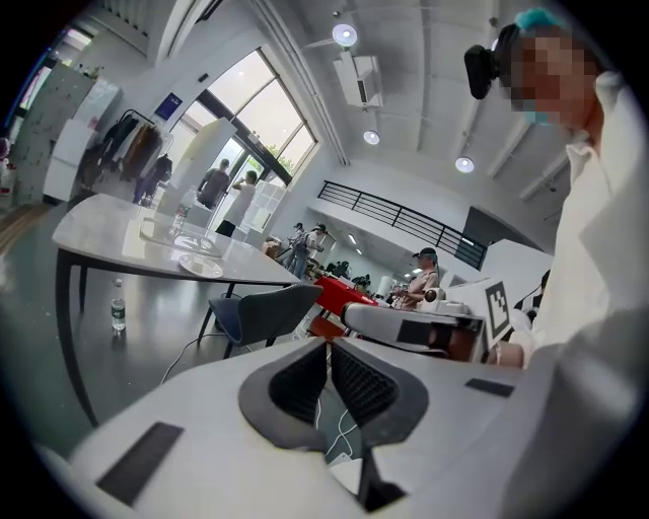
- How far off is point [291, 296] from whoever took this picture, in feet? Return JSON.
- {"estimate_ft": 2}
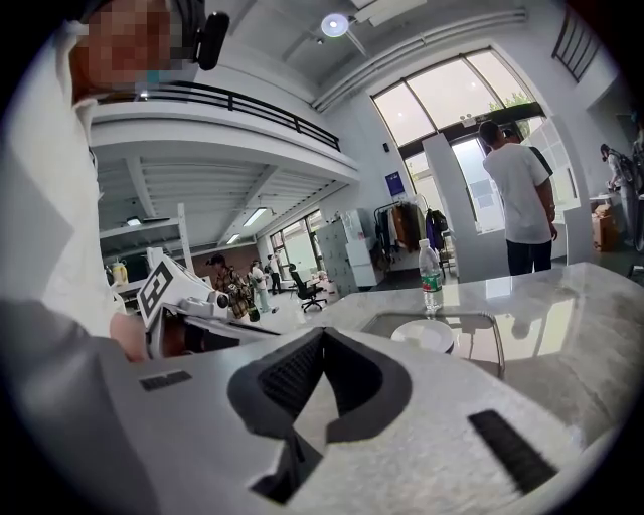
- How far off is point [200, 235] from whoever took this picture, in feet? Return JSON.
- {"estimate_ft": 14}
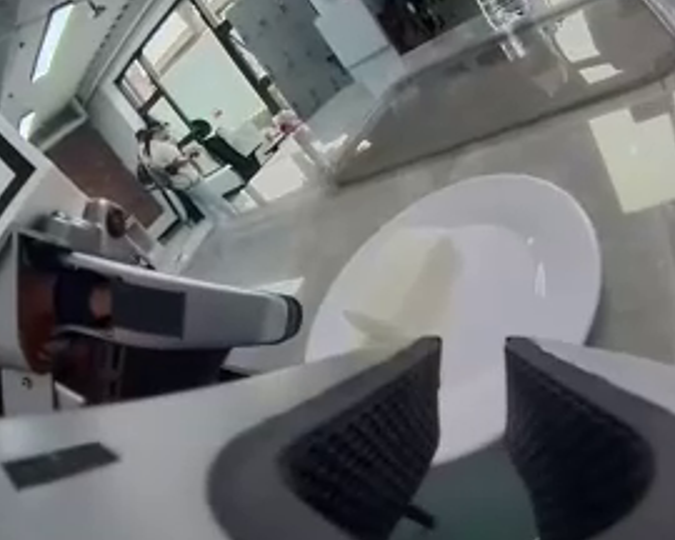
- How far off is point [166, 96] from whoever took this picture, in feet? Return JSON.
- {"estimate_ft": 16}
